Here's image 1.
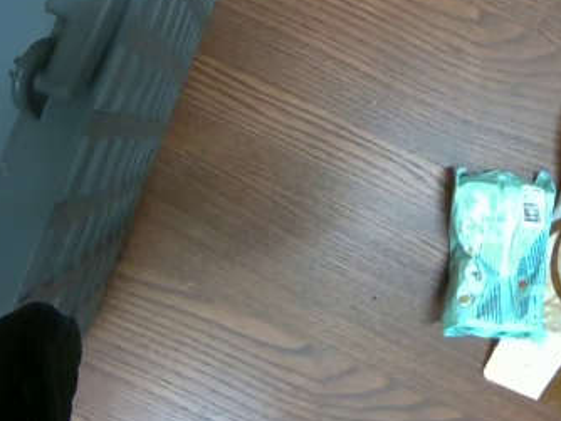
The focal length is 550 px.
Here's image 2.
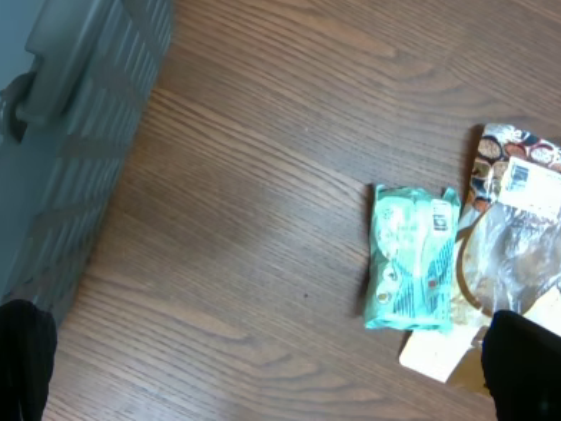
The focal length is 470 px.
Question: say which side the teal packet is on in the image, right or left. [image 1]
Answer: right

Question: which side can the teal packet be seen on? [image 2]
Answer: right

